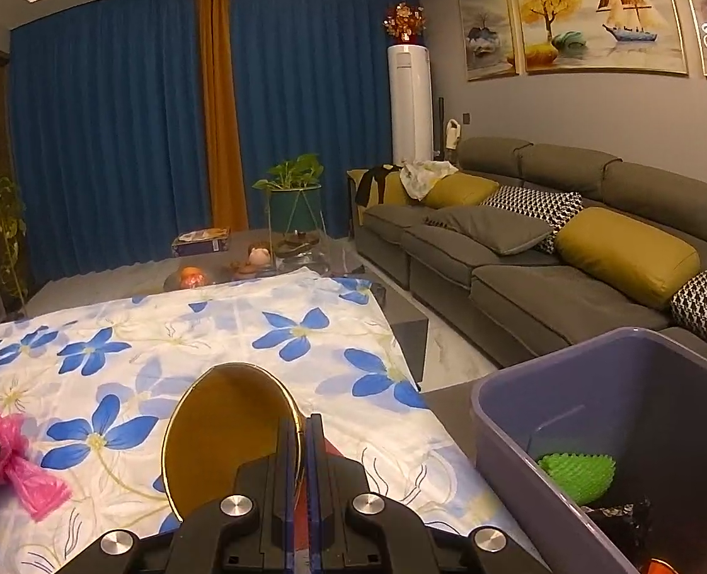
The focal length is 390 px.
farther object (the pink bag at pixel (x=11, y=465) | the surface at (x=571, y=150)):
the surface at (x=571, y=150)
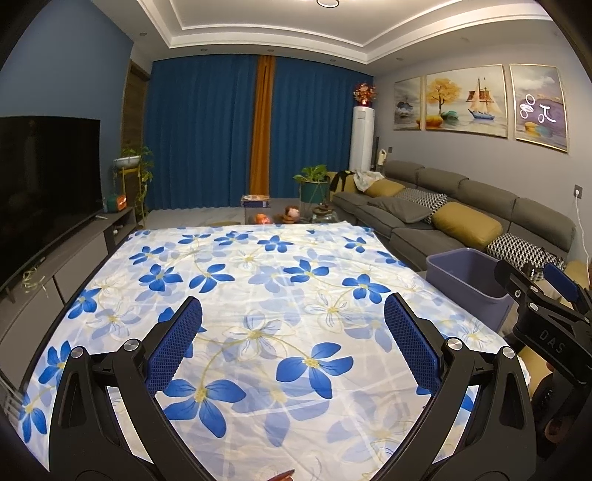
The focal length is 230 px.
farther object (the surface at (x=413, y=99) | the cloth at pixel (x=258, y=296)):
the surface at (x=413, y=99)
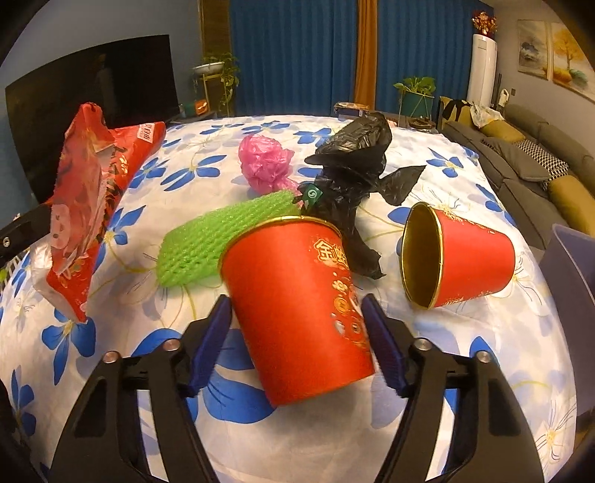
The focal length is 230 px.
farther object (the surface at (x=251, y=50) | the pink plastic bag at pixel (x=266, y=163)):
the surface at (x=251, y=50)
